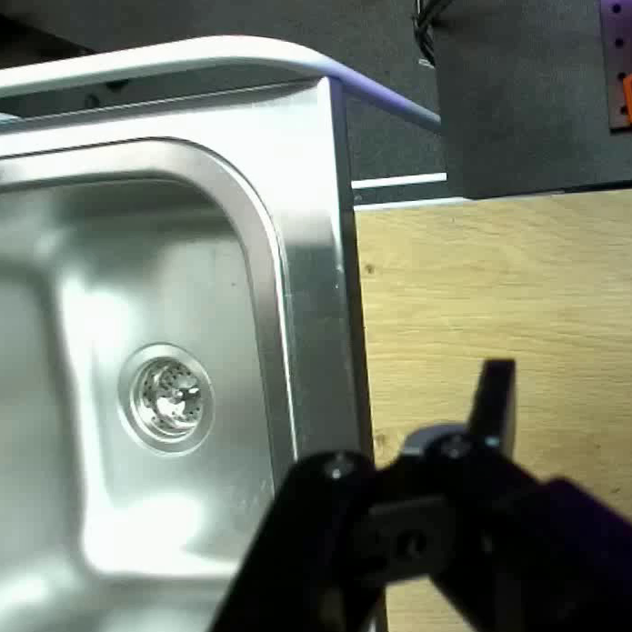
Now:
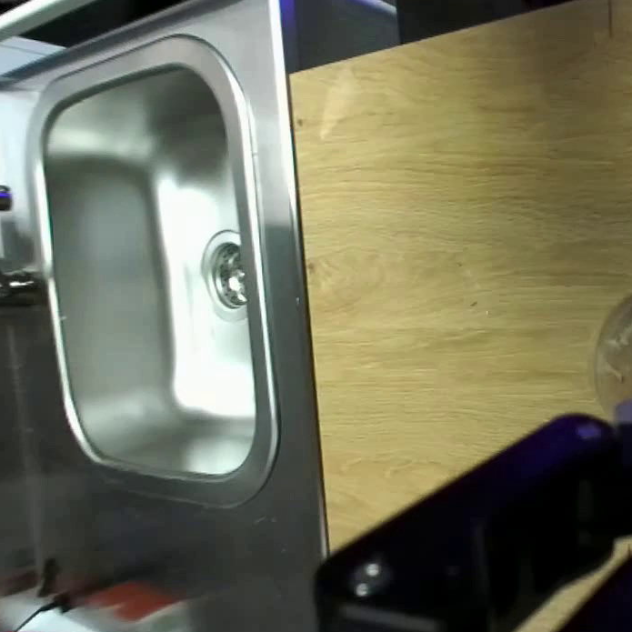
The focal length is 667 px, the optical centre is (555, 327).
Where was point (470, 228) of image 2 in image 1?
[612, 407]
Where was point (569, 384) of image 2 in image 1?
out of view
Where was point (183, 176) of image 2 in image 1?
[95, 275]
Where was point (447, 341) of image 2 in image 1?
hidden
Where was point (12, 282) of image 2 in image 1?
out of view
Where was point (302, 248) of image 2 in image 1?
[362, 413]
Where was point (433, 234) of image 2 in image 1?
[561, 410]
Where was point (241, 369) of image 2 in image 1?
[185, 514]
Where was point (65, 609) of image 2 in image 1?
out of view
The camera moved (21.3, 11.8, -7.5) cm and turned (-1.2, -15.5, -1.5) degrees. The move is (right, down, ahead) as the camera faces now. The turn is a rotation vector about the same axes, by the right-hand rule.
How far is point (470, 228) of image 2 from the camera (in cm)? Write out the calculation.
Match in image 1: (612, 407)
Lens distortion: small
With the camera's turn undone = (612, 407) rotated by (1.2, 15.5, 1.5) degrees = (800, 401)
Parallax in x = 800 − 470 = 330 px
Pixels from centre = 800 − 555 = 245 px
Depth = (focal length × move right − pixels from centre × move ahead) / parallax = (667 × 21.3 − 245 × (-7.5)) / 330 = (14207.1 − (-1837.5)) / 330 = 16044.6 / 330 = 48.6 cm
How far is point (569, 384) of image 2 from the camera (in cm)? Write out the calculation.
Match in image 1: out of view, so can't triangulate
Depth ≈ 46.2 cm
